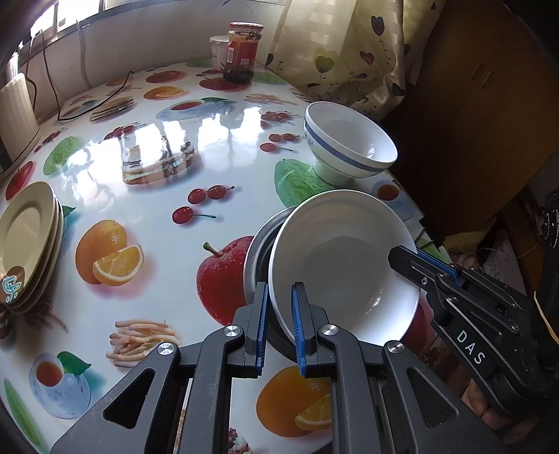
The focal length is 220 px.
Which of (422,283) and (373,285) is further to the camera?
(373,285)

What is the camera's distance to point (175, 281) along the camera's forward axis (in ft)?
0.52

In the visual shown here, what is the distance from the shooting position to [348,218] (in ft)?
0.48

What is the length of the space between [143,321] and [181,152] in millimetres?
191

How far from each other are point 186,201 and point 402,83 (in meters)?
0.60

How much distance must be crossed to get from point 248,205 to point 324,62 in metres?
0.48

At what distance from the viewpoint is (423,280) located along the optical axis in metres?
0.11

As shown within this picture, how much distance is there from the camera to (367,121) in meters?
0.23

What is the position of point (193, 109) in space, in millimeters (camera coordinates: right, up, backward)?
(-134, 196, -277)

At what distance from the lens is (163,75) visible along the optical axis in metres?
0.34

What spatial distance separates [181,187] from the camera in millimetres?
202

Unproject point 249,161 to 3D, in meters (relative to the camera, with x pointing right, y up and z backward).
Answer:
(-0.033, 0.086, -0.240)

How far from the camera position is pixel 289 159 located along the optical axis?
25.7cm

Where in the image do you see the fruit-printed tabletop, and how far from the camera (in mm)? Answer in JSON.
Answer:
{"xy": [157, 196], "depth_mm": 191}

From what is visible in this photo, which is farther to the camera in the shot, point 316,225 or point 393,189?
point 393,189

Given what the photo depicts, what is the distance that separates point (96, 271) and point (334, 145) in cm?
24.5

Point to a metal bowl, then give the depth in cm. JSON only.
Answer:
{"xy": [260, 251], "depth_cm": 13.9}

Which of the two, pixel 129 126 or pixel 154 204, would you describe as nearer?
pixel 154 204

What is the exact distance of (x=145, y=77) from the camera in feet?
1.08

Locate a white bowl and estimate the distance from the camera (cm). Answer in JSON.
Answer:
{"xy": [344, 265], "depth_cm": 15.1}
